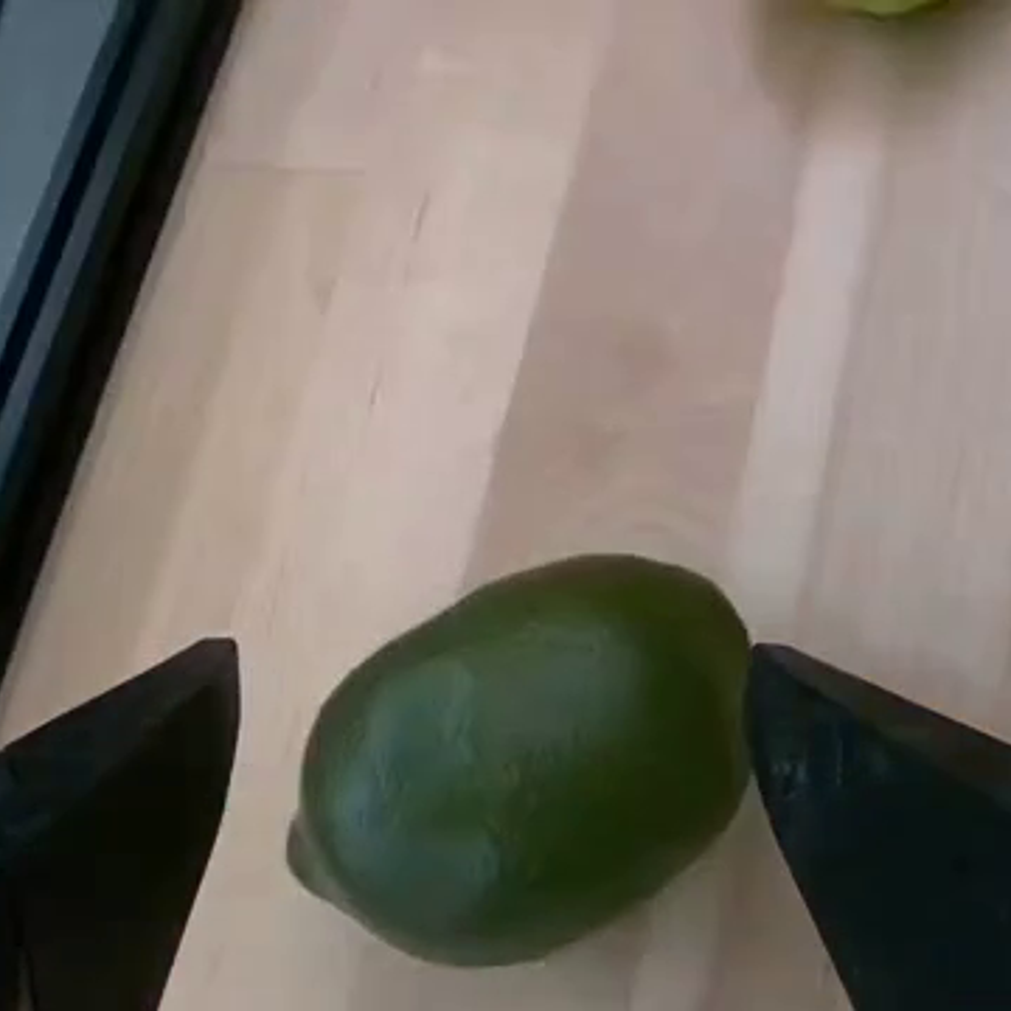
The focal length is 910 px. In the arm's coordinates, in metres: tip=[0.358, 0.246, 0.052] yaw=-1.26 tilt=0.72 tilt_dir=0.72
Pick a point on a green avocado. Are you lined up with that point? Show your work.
Green avocado: pixel (526, 782)
Where the gripper would land if it went straight down: (536, 690)
Offset right in the picture ~ -0.002 m
Offset up in the picture ~ -0.012 m
Picture right, in the arm's axes = (cos(yaw), sin(yaw)) = (cos(-1.26), sin(-1.26)) = (0.306, -0.952)
Picture up, in the arm's axes = (-sin(yaw), cos(yaw)) = (0.952, 0.306)
Move = offset right * picture right + offset up * picture up = -0.002 * (0.306, -0.952) + (-0.012) * (0.952, 0.306) = (-0.012, -0.002) m
New position = tip + move = (0.358, 0.246) + (-0.012, -0.002) = (0.346, 0.244) m
Distance to move = sqrt((-0.012)**2 + (-0.002)**2) = 0.012 m
Lined up (within 0.02 m)? 0.012 < 0.02, so yes
